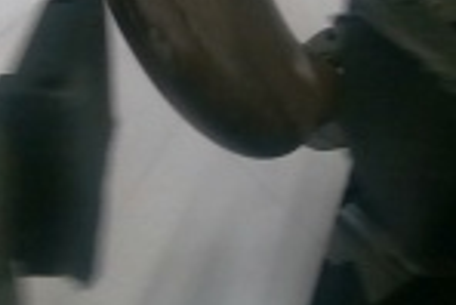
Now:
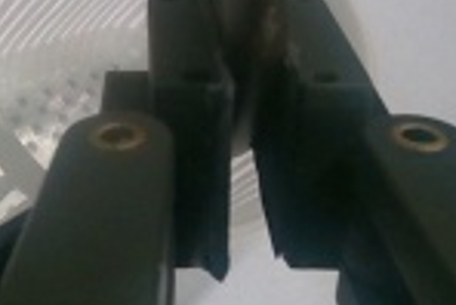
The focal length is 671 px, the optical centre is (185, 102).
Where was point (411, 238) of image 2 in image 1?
on the gripper
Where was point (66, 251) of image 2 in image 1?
on the gripper
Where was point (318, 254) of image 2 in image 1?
on the gripper
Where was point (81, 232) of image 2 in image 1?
on the gripper
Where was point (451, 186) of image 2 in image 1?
on the gripper
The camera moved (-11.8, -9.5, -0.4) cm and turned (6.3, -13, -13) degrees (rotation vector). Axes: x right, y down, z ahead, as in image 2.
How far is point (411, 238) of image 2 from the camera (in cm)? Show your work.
Same point in image 1: it moves with the camera, so can't triangulate
Estimated depth ≈ 6.7 cm
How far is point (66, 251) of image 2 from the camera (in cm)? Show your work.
Same point in image 1: it moves with the camera, so can't triangulate
Estimated depth ≈ 6.3 cm
